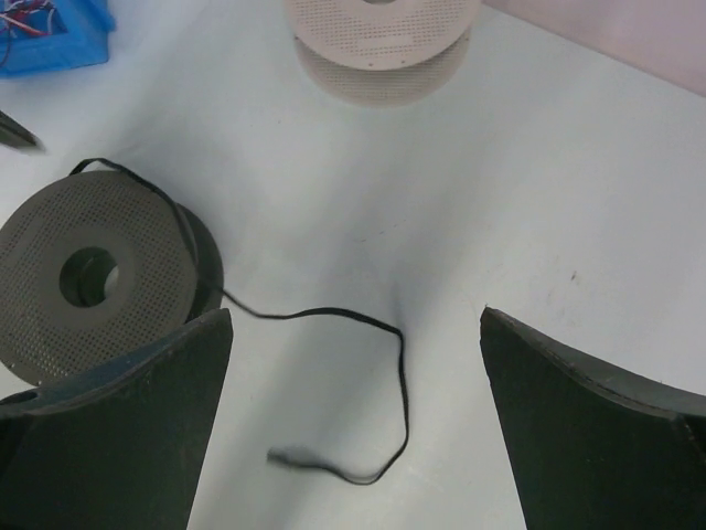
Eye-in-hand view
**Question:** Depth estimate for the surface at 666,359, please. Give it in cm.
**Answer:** 39.4 cm

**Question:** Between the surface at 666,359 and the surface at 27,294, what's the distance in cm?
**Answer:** 58.1 cm

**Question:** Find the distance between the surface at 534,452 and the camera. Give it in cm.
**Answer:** 10.5 cm

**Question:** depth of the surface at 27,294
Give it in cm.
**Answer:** 37.6 cm

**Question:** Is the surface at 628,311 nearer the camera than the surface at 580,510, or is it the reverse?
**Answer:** the surface at 580,510

